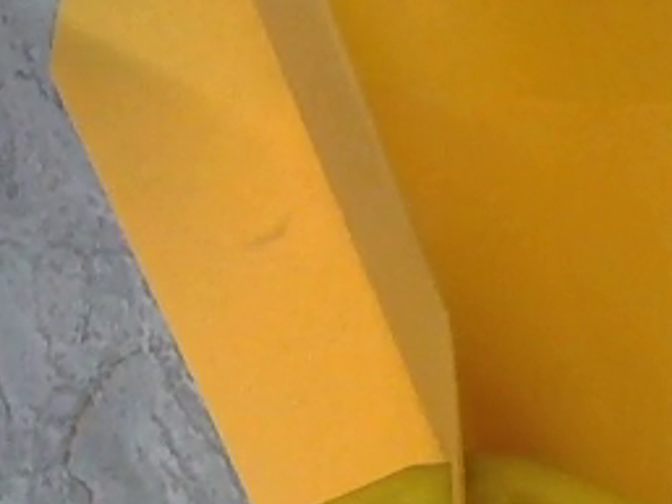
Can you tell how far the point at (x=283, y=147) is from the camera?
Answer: 0.115 metres
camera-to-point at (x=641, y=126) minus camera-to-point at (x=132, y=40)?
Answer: -0.046 metres
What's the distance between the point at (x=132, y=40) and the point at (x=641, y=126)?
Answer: 0.071 metres
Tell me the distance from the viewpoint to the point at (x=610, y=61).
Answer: 0.087 metres
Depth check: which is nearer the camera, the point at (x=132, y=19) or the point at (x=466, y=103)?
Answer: the point at (x=466, y=103)
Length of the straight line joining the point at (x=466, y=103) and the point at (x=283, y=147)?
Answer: 0.027 metres
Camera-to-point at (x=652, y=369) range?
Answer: 0.086 metres
